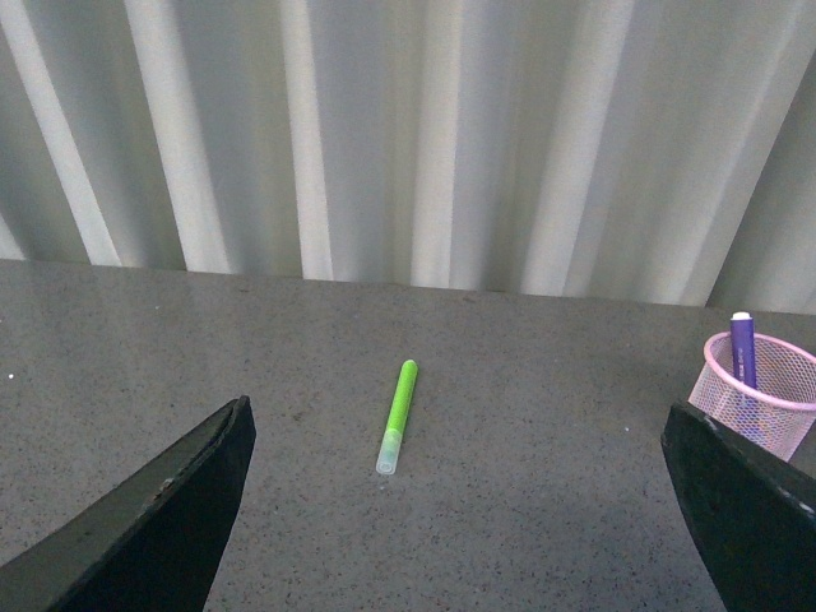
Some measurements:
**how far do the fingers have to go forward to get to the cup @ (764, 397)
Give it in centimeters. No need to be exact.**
Still 20 cm.

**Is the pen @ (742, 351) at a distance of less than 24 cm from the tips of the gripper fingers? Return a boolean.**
False

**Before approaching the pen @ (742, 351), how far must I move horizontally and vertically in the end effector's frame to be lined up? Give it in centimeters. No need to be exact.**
Go 26 cm right and 16 cm down.

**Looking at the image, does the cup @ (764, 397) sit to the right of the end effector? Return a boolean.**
True

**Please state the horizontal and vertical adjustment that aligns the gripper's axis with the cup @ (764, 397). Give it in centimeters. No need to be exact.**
Move 25 cm right and 16 cm down.

